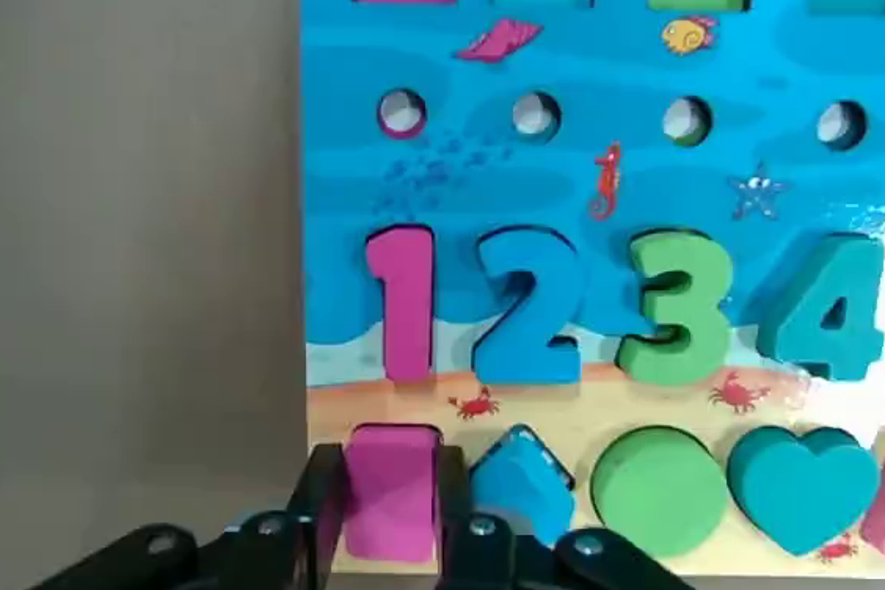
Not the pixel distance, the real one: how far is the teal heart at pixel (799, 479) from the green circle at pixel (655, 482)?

3.7 centimetres.

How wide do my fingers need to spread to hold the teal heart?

3.6 centimetres.

